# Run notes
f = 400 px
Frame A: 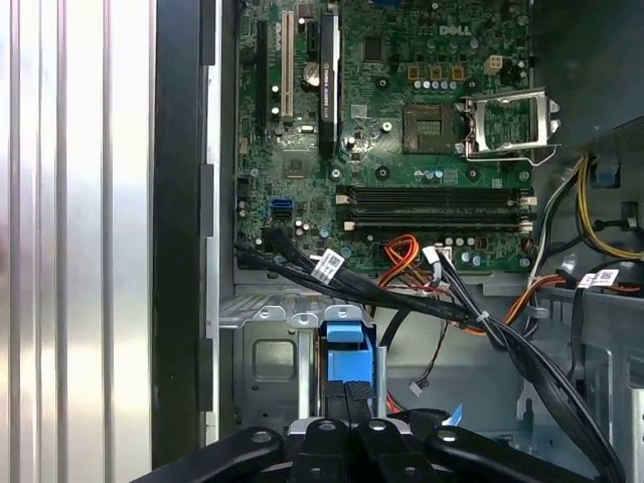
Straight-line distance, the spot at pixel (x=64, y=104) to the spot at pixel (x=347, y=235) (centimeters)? 27.1
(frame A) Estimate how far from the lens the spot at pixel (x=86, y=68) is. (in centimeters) 34.5
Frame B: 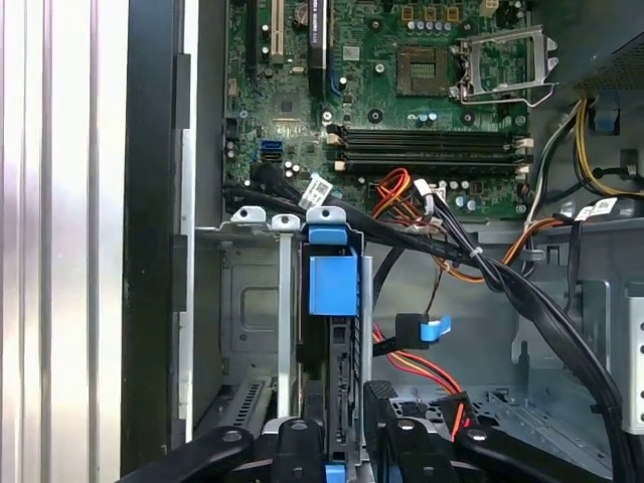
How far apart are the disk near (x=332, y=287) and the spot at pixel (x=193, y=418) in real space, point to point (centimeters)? 8.0
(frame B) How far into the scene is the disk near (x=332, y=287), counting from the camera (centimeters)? 17.7
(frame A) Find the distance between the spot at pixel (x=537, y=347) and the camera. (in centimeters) 28.5
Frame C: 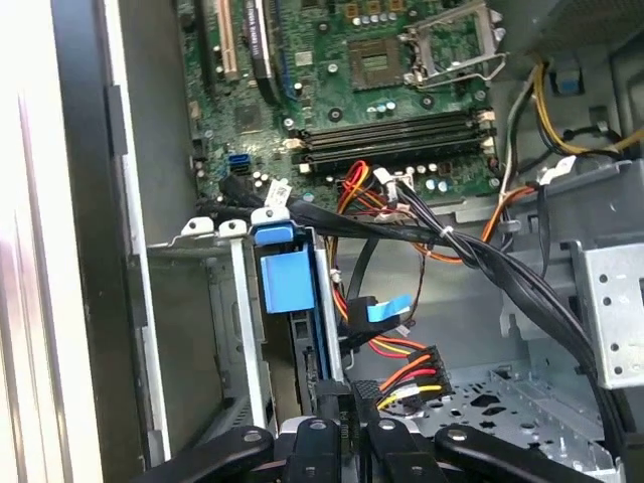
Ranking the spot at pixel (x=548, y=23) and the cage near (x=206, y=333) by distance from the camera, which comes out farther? cage near (x=206, y=333)
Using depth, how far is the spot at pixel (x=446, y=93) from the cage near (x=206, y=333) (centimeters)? 27.1
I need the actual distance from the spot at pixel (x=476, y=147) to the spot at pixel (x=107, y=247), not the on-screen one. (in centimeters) 26.5
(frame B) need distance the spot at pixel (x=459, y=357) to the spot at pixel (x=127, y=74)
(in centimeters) 30.8
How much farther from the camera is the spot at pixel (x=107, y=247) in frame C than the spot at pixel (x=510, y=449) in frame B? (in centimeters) 6.7
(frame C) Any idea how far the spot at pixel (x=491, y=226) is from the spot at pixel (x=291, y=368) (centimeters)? 19.6
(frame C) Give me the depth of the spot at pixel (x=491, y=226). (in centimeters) 29.9
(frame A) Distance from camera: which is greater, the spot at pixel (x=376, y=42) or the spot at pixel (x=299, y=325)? spot at pixel (x=376, y=42)
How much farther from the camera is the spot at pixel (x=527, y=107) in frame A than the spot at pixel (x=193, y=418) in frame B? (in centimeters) 16.4
